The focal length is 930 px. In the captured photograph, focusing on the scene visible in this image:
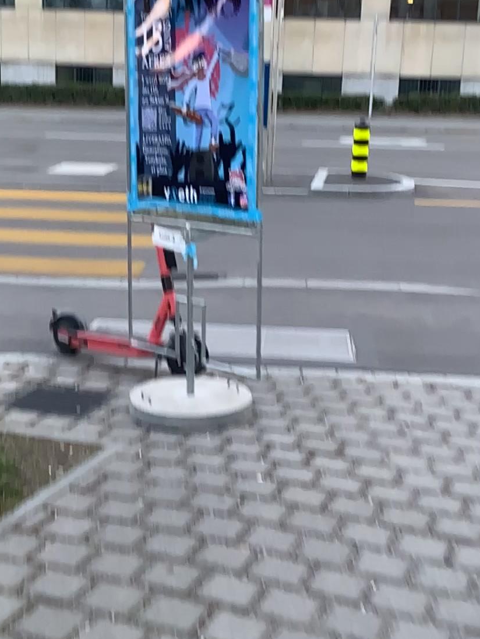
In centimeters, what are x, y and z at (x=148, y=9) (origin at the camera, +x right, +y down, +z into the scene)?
(-45, -154, 451)

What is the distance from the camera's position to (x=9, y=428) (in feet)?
13.9

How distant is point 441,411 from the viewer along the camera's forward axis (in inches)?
192

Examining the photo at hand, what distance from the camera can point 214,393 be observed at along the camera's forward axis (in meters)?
4.77

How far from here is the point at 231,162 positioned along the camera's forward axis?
4300 mm

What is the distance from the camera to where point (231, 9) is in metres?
4.14

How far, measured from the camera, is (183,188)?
4600 millimetres

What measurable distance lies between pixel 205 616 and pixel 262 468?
3.92ft

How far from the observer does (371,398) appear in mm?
5045

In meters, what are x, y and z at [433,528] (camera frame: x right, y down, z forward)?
(0.70, 0.75, 3.49)

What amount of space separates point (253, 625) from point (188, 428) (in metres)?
1.66

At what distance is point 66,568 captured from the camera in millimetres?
3072

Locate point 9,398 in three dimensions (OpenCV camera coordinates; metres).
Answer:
(-1.13, 0.38, 4.58)

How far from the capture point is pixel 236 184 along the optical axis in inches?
170
